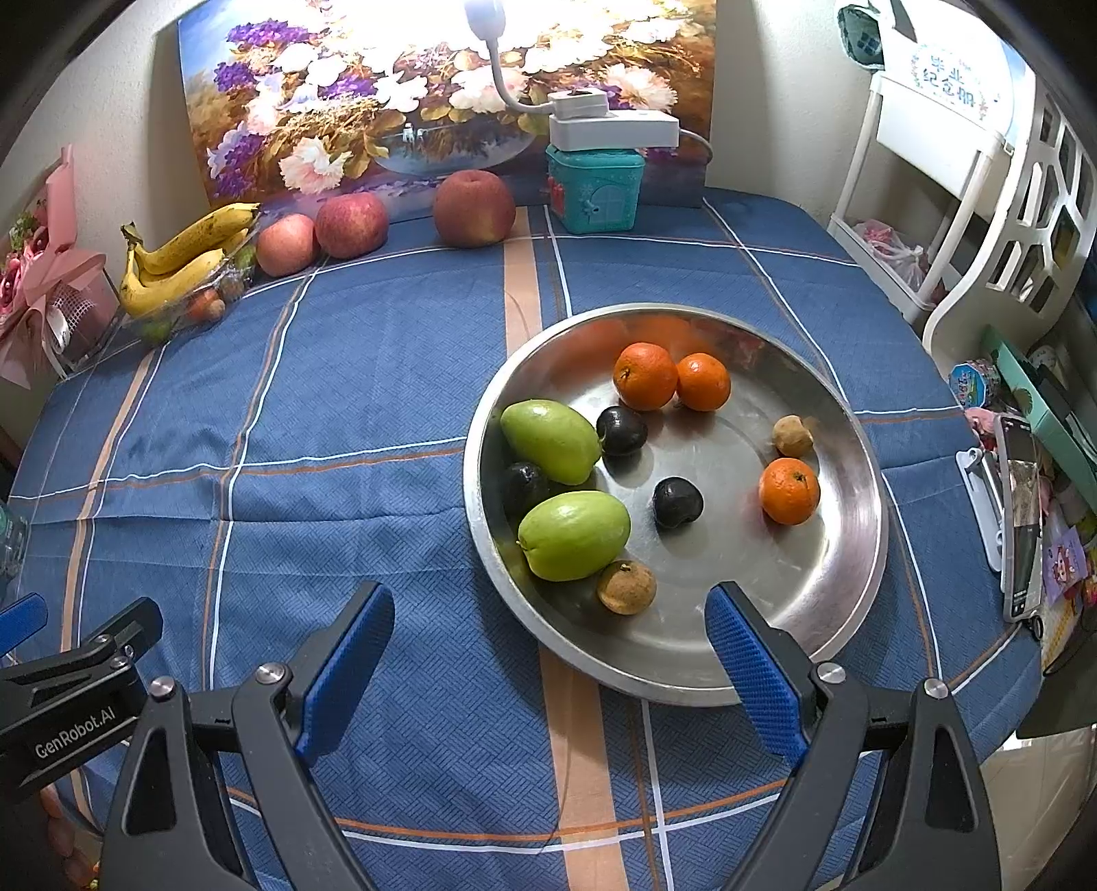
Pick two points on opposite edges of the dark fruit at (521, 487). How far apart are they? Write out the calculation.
Real size ≈ 2.3 cm
Edges: (502, 502), (541, 472)
Apparent size = √((541 - 502)² + (502 - 472)²) = 49 px
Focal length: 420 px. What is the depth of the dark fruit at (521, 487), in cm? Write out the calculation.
Distance = focal length · real size / apparent size = 420 · 2.3 / 49 = 19.7 cm
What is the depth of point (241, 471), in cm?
23.1
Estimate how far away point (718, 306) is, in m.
0.302
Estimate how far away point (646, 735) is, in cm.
16.0
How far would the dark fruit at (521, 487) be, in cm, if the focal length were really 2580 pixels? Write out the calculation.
Distance = focal length · real size / apparent size = 2580 · 2.3 / 49 = 121.1 cm
